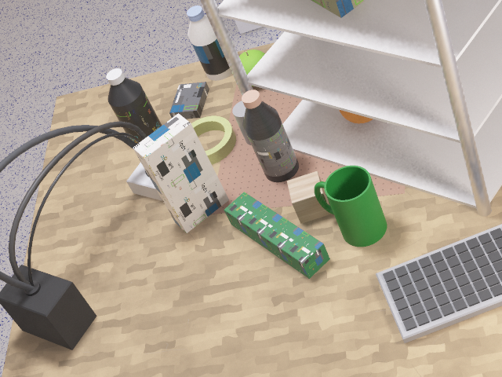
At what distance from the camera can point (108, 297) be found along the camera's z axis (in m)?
1.76

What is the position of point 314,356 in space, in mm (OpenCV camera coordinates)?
(93, 244, 1550)

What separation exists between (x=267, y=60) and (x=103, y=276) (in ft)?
1.50

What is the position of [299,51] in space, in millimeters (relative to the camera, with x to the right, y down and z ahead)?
(81, -229, 1778)

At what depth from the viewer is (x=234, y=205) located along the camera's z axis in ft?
5.74

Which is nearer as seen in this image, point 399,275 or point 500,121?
point 399,275

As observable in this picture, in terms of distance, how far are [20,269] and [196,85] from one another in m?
0.52

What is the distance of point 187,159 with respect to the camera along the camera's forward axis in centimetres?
171.8

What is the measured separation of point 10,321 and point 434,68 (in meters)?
1.45

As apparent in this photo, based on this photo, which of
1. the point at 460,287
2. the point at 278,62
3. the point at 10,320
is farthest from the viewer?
the point at 10,320

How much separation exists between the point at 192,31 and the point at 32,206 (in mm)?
1133

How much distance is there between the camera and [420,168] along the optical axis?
1.72 meters

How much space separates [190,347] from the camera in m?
1.63

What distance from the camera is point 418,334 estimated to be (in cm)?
150.6

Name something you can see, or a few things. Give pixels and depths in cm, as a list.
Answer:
- block (307,197): 169.1 cm

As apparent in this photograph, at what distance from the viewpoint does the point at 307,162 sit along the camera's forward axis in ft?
5.97

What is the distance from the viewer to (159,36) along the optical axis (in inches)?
129.04

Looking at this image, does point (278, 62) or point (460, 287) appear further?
point (278, 62)
